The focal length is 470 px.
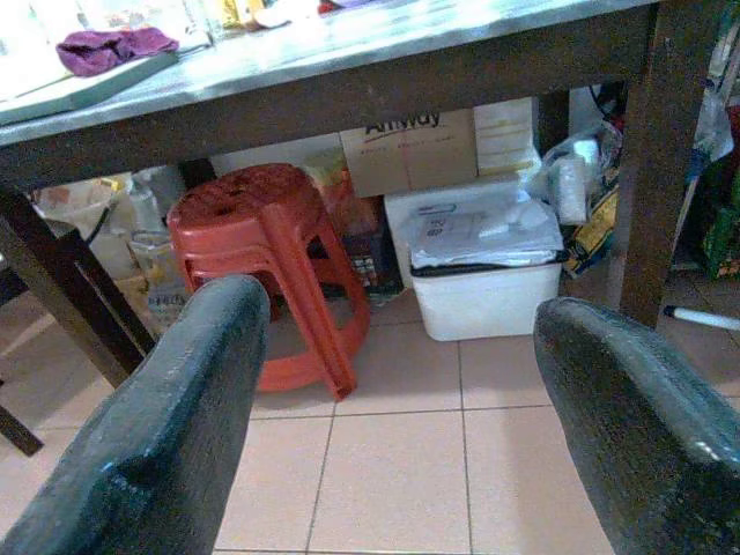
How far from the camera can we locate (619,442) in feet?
0.24

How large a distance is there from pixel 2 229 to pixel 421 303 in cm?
78.7

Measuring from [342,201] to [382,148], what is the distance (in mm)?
187

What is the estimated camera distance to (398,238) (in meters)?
1.16

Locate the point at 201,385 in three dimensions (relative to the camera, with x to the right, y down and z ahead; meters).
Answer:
(-0.024, 0.015, 0.065)

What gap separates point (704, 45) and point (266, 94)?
1.626ft

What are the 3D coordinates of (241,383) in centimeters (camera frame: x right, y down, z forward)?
(-2.3, 1.9, 8.2)

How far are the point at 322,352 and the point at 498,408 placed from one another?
0.38 m

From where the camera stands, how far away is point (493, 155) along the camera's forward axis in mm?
1114

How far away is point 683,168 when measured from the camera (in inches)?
23.49

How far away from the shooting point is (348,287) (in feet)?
3.85

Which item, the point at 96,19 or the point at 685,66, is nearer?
the point at 685,66

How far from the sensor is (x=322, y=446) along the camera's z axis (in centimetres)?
97.5

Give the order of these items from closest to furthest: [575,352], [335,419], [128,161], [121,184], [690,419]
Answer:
[690,419] → [575,352] → [128,161] → [335,419] → [121,184]

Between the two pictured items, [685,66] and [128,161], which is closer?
[685,66]

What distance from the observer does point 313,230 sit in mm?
930

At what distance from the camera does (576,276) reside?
1.19 m

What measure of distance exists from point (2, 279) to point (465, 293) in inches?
39.19

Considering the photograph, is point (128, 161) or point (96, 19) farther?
point (96, 19)

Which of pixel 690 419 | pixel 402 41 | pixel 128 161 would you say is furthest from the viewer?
pixel 128 161

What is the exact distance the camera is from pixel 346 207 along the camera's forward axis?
121.4 centimetres

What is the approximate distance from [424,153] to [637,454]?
1070mm

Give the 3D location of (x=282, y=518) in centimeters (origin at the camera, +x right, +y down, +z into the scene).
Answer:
(-17.1, 45.1, 87.4)
